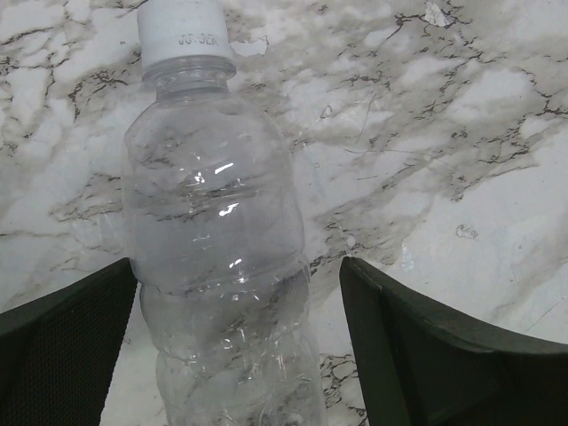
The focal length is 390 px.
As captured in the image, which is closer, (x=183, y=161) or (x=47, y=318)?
(x=47, y=318)

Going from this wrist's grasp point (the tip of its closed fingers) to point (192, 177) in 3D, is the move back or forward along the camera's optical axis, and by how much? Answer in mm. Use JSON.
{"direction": "back", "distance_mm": 31}

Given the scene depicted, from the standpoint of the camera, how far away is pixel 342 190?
18.3cm

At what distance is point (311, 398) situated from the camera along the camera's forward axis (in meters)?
0.20

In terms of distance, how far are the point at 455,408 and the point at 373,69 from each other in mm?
148

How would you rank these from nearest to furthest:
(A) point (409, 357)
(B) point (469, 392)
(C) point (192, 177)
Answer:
(B) point (469, 392)
(A) point (409, 357)
(C) point (192, 177)

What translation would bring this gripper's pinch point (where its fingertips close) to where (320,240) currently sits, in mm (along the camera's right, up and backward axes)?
(35, 7, -37)

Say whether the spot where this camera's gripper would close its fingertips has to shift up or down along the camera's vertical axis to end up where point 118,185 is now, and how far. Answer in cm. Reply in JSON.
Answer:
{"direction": "up", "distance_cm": 3.3}

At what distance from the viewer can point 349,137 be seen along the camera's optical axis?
0.592ft

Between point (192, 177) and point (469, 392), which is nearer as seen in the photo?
point (469, 392)

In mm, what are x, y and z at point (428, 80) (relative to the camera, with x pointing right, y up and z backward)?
(67, 62, -184)

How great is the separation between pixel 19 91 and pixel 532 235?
252 mm

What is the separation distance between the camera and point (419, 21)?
179 millimetres

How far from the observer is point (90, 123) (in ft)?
0.52

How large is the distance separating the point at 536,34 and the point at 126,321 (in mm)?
223

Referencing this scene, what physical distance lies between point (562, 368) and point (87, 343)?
10.4 centimetres

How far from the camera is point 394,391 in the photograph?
3.84 inches

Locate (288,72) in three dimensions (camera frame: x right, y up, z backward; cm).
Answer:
(0.2, 6.2, -17.1)

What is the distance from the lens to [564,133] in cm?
20.2

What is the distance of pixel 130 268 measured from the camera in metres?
0.14

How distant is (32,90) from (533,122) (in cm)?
23.1

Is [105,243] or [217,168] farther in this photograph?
[105,243]

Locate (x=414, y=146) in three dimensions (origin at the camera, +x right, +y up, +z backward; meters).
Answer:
(0.062, 0.031, -0.187)

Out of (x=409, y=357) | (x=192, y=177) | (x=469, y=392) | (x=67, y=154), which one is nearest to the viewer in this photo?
(x=469, y=392)

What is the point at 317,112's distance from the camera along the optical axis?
0.577ft

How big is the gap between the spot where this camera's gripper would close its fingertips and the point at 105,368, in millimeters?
57

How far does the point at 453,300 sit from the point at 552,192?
0.245ft
